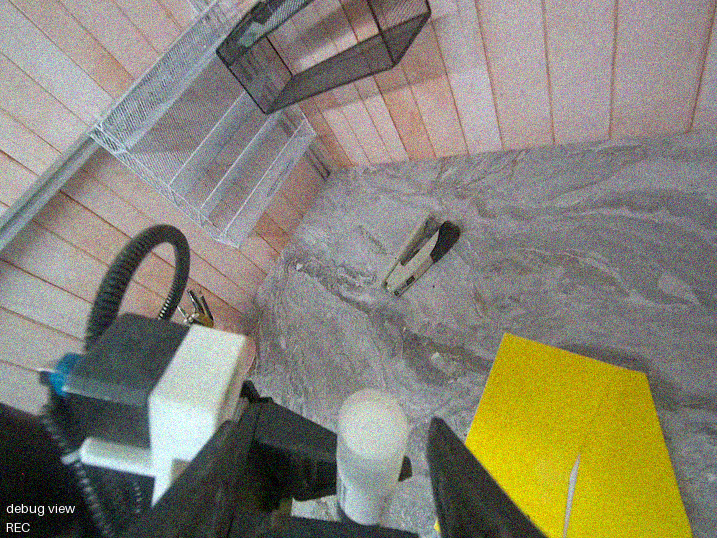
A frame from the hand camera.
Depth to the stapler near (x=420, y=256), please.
50.0cm.
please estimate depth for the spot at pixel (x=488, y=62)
48.0cm.
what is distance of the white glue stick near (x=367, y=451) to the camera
10.4cm.
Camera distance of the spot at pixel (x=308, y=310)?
60.5cm.
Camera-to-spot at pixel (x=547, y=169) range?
49.6cm.
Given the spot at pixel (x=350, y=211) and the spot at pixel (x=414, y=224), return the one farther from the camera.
The spot at pixel (x=350, y=211).
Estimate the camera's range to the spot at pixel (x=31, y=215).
45.3cm.
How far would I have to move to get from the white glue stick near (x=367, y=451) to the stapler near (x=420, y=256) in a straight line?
41.4cm.
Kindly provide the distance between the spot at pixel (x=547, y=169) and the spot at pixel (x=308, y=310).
47.0cm.
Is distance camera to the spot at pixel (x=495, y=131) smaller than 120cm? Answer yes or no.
Yes.
